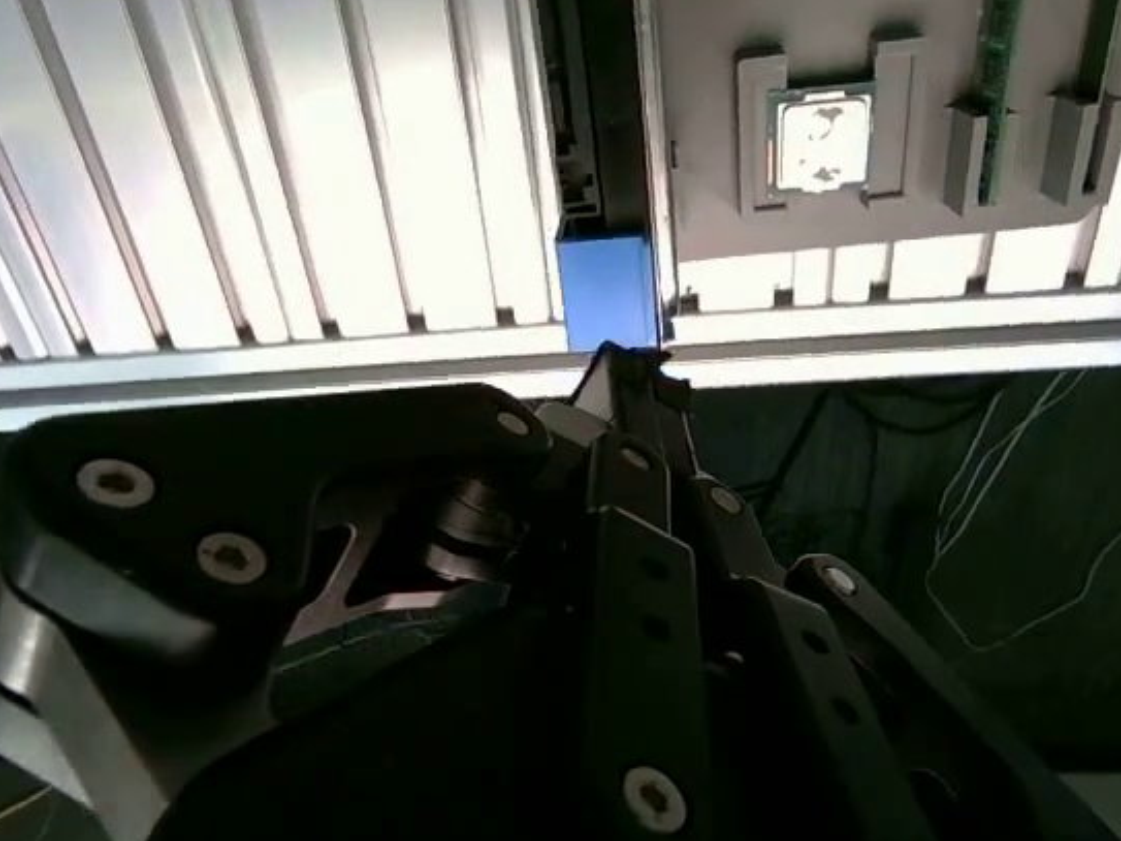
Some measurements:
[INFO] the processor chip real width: 0.03 m
